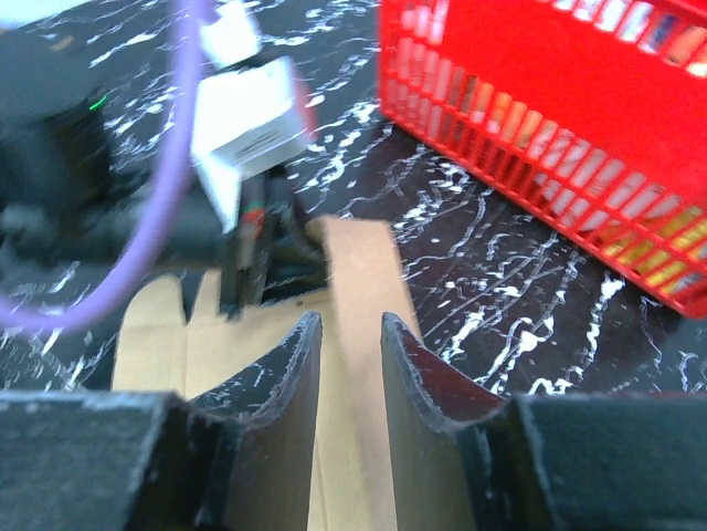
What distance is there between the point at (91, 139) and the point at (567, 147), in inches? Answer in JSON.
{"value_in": 13.1}
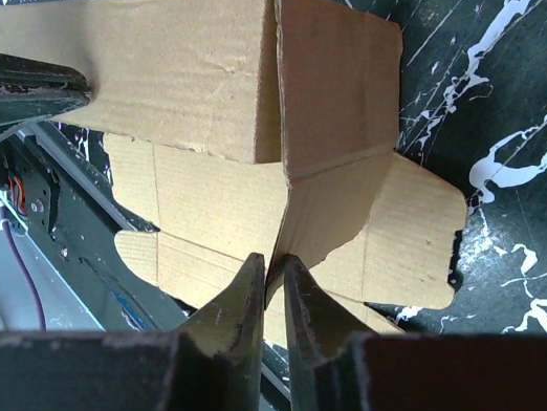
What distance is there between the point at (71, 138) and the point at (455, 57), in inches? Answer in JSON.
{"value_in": 12.9}
